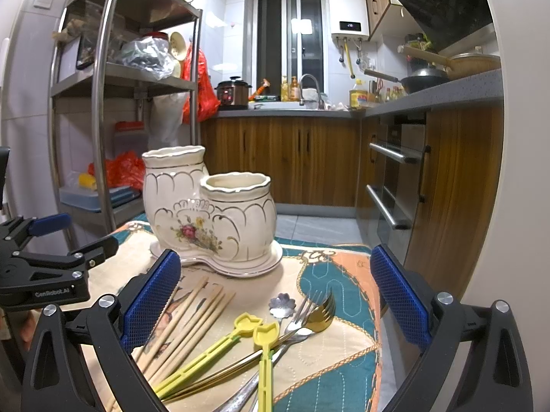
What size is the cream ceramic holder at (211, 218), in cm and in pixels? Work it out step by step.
Actual size ≈ 14.9 cm
Edge pixels: (201, 147), (219, 273)
Apparent size = sqrt((219 - 201)^2 + (273 - 147)^2) = 127 px
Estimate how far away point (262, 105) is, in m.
2.08
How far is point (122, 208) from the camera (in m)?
0.61
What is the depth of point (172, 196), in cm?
24.7
